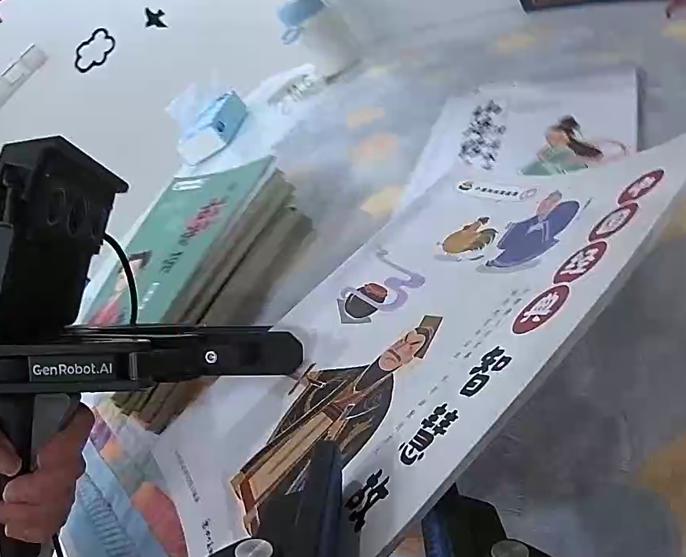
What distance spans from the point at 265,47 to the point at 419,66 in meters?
1.595

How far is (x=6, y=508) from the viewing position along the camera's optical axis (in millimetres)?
167

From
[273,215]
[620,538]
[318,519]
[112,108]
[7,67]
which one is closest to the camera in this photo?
[318,519]

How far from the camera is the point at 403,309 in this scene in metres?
0.187

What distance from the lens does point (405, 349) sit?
6.44 inches

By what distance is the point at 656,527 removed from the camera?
131 mm

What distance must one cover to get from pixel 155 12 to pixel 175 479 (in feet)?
6.139

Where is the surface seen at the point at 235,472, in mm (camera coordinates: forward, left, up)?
(184, 45, -79)

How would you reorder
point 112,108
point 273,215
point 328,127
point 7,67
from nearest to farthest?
point 273,215
point 328,127
point 7,67
point 112,108

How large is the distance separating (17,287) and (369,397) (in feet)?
0.510

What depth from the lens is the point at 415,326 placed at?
0.564 feet

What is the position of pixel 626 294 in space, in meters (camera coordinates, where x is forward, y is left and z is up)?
(0.202, -0.134, -0.005)

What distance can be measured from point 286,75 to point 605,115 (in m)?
0.719

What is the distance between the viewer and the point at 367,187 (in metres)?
0.393

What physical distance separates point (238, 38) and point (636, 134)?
1889mm

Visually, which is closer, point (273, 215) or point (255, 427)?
point (255, 427)

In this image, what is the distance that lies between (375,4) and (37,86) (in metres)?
1.316

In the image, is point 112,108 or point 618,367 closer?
point 618,367

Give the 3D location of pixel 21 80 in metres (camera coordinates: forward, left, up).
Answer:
(1.291, 1.097, 0.708)

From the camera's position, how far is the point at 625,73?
0.317 metres

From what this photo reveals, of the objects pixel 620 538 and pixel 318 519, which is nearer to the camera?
pixel 318 519

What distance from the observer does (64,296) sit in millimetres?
212

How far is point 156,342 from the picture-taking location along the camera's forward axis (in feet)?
0.593
